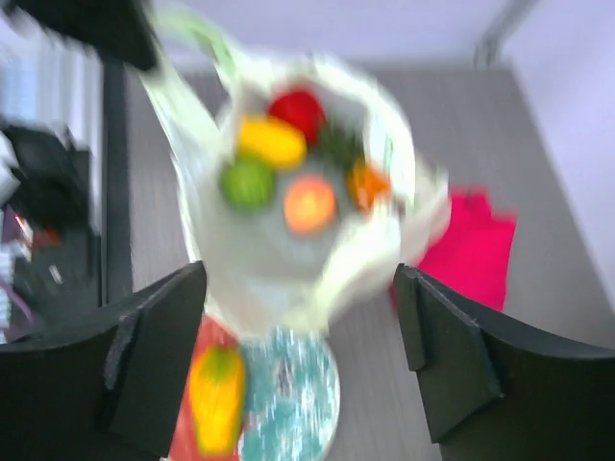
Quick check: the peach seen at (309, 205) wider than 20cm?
no
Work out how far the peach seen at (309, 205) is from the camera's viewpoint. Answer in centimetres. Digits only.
49
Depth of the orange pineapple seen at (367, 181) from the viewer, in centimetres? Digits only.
49
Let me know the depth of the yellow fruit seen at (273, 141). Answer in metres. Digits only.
0.52
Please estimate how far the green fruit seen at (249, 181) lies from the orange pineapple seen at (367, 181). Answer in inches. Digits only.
6
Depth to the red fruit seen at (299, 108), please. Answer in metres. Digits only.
0.54
